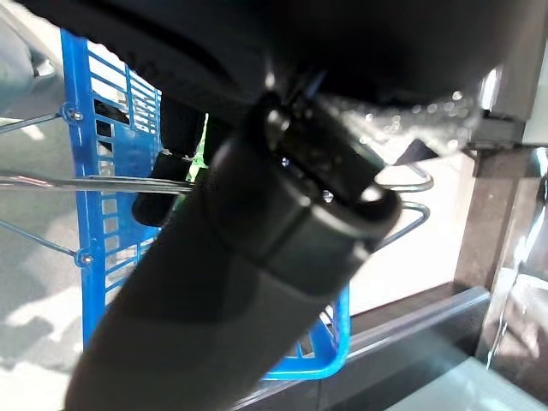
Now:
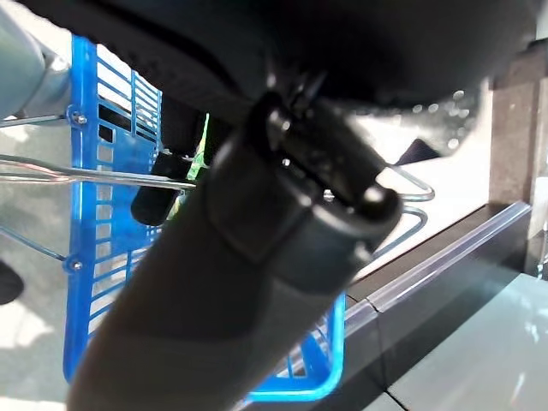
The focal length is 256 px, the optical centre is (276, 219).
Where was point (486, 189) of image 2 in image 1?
[453, 268]
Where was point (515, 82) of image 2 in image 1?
[496, 176]
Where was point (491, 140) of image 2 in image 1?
[465, 223]
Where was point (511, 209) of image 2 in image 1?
[472, 292]
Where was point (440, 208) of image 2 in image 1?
[407, 275]
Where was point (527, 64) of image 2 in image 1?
[510, 163]
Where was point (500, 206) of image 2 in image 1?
[463, 287]
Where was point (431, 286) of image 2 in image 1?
[383, 352]
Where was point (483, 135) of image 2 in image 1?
[459, 216]
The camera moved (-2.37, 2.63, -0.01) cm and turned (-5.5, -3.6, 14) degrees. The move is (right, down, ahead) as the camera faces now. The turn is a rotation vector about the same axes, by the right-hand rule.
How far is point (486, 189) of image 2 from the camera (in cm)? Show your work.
Same point in image 1: (453, 268)
Lens distortion: small
Without the rotation = (453, 268) rotated by (5.5, 3.6, -14) degrees = (481, 197)
Parallax in y = 197 - 189 = 8 px, too small to triangulate
Depth ≈ 102.7 cm
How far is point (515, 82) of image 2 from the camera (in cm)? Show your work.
Same point in image 1: (496, 176)
Lens distortion: small
Without the rotation = (496, 176) rotated by (5.5, 3.6, -14) degrees = (511, 88)
Parallax in y = 88 - 82 = 6 px, too small to triangulate
Depth ≈ 84.1 cm
